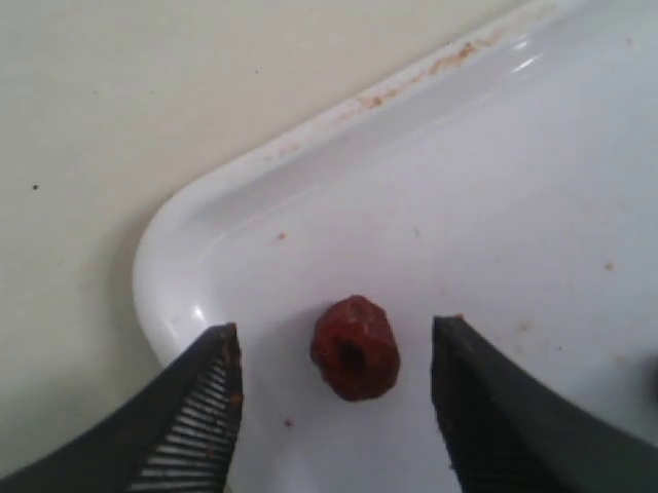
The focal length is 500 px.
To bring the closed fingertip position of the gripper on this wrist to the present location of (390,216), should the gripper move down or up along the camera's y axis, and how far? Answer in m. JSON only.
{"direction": "up", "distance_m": 0.034}

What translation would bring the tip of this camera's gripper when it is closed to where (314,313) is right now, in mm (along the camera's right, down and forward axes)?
(-6, -5, 29)

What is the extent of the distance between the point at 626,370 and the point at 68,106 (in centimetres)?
17.9

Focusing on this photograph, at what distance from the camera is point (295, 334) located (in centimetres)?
14.9

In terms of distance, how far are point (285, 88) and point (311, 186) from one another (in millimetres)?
29

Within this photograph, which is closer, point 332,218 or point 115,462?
point 115,462

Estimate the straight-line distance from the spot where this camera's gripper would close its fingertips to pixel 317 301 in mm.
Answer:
30

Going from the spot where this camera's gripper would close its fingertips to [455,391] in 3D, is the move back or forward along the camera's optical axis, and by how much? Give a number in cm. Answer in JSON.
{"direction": "back", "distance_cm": 1.9}

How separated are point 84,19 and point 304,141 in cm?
7.1

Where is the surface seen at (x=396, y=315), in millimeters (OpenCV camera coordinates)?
(20, 27, 149)

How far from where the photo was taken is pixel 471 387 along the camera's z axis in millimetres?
92

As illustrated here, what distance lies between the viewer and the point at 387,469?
0.501 ft

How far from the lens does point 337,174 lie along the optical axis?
14.4 centimetres

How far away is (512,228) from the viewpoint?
0.483ft

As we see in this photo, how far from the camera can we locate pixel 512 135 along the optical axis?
145 mm

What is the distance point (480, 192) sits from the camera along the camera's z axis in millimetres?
146

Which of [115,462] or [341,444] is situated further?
[341,444]

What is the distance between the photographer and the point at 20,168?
146 millimetres

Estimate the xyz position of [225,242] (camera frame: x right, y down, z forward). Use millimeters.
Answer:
(-29, 6, 145)

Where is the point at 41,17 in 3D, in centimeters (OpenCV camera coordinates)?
(-7.9, -5.7, 14.2)

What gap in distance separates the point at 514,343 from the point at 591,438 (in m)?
0.084

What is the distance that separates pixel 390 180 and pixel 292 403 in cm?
7.2

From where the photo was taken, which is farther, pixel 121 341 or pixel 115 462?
pixel 121 341

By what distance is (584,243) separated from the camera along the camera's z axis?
0.485ft

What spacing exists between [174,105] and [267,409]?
0.092 m
